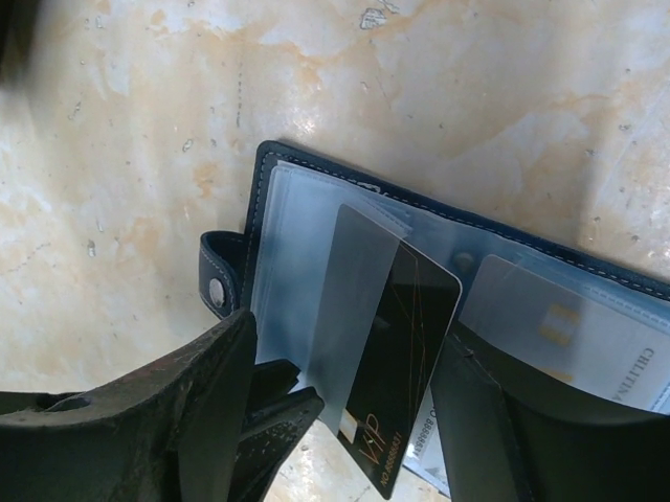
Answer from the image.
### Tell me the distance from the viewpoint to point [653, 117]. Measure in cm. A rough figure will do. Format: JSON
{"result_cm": 11}

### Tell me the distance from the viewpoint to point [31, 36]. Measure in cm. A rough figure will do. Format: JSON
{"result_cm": 20}

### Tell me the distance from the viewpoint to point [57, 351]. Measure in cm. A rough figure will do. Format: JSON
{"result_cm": 27}

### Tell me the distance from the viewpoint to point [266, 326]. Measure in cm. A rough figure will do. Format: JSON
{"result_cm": 18}

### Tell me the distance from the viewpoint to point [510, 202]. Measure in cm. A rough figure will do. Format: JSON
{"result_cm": 13}

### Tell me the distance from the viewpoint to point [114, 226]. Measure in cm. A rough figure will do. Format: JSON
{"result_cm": 21}

